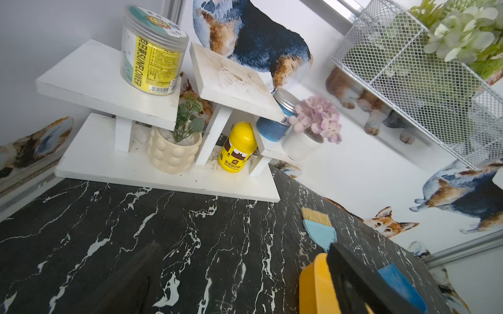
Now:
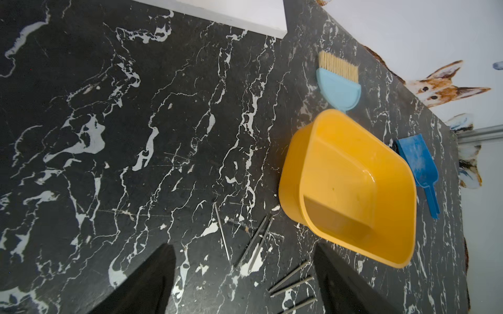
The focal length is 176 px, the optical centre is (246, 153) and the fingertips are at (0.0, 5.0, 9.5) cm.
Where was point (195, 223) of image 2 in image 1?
out of view
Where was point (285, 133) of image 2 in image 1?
[293, 274]
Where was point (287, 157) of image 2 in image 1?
[300, 296]
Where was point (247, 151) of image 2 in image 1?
[270, 293]
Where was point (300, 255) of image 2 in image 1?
out of view
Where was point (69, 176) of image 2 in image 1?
out of view
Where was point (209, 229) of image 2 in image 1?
out of view
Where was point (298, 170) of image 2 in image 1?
[313, 309]
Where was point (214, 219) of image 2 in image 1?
out of view
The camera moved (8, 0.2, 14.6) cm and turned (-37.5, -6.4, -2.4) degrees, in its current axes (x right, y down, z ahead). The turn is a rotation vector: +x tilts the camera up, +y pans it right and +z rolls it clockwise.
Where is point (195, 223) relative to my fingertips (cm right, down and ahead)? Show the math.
Match in image 1: out of view, so can't triangulate
Depth by eye ≈ 20.9 cm
Right of the camera ≈ -6.1 cm
Down from the camera ≈ 7.8 cm
Offset = (right, down, depth) - fingertips = (-6.1, 7.8, 20.9) - (0.0, 5.0, 9.5) = (-6.1, 2.8, 11.4) cm
Between the fingers? no
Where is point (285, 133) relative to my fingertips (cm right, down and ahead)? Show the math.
Match in image 1: (293, 274)
Lens distortion: small, but non-square pixels can throw off triangulation
Depth by eye ≈ 28.4 cm
Right of the camera ≈ 6.3 cm
Down from the camera ≈ -3.0 cm
Offset = (right, down, depth) - fingertips = (6.3, -3.0, 28.4) - (0.0, 5.0, 9.5) = (6.3, -8.0, 18.9) cm
Between the fingers? no
